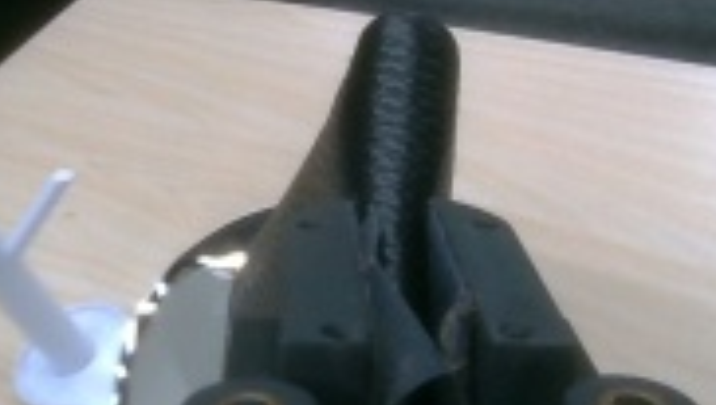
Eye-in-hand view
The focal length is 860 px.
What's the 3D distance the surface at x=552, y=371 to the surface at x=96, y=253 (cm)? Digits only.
40.7

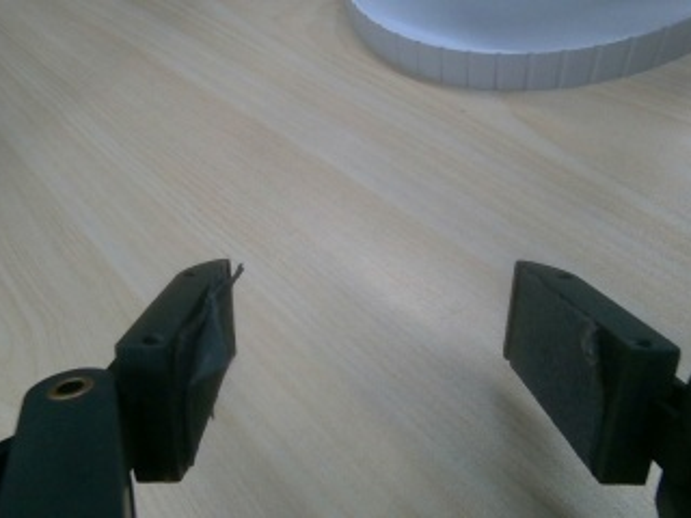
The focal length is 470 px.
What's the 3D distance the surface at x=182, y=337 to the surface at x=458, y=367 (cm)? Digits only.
8.1

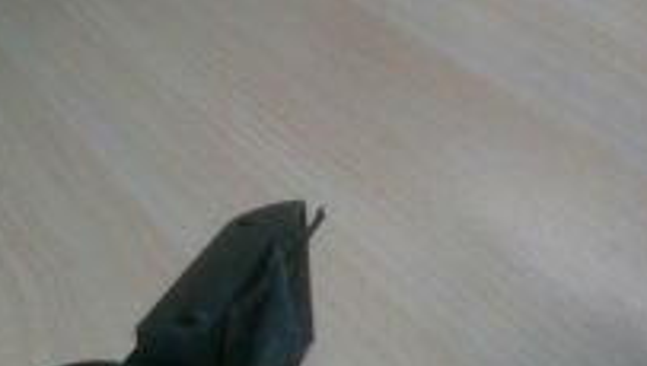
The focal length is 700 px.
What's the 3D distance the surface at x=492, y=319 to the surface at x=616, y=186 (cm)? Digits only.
3.9

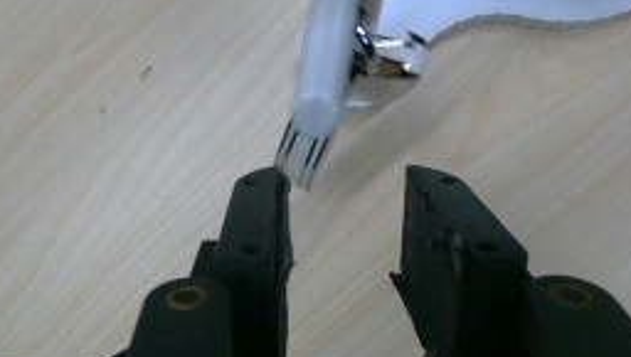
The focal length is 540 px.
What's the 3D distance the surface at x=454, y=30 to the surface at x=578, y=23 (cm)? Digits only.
6.1

